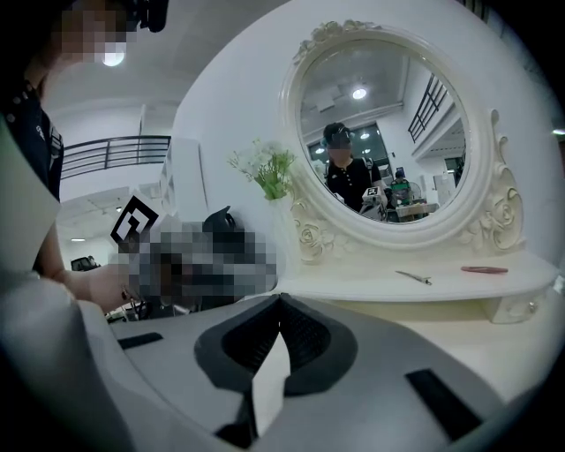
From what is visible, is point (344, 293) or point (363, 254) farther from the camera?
point (363, 254)

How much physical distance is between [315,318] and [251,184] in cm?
63.9

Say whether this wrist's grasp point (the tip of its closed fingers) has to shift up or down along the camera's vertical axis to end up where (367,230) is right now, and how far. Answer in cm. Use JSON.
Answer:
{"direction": "up", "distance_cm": 4.8}

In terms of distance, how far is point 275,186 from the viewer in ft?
0.985

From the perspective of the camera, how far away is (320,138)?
1.106ft

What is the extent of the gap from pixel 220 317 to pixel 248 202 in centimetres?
63.7

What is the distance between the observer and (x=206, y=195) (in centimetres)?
102.5

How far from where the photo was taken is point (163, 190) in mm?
1241

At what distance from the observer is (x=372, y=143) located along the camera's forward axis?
10.56 inches

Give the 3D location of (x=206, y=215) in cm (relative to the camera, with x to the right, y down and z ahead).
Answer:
(-63.3, -10.6, 102.6)

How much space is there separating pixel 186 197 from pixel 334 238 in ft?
3.615

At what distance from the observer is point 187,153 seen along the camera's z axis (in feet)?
3.036

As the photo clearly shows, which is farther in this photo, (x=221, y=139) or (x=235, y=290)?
(x=221, y=139)

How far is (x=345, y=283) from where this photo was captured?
260 mm

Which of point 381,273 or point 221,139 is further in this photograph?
point 221,139

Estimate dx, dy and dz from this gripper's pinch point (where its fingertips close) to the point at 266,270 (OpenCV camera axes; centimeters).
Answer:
(-0.8, -1.4, 1.3)

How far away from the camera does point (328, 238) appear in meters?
0.348

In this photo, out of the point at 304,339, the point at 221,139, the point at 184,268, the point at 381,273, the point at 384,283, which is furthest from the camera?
the point at 221,139

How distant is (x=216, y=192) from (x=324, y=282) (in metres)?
0.910

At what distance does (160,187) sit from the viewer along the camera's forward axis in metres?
1.324

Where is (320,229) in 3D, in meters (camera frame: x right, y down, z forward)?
(0.104, 0.004, 0.357)

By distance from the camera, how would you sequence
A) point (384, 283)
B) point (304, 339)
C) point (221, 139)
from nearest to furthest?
point (304, 339)
point (384, 283)
point (221, 139)

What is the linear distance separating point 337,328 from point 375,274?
27.5 centimetres

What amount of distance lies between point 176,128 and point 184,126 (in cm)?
75.9

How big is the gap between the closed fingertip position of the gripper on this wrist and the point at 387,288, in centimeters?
23.0

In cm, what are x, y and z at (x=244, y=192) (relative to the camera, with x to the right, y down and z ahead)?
(-19.9, -18.7, 67.4)

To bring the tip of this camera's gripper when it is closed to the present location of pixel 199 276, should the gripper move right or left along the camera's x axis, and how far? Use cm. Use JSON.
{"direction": "left", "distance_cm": 6.6}
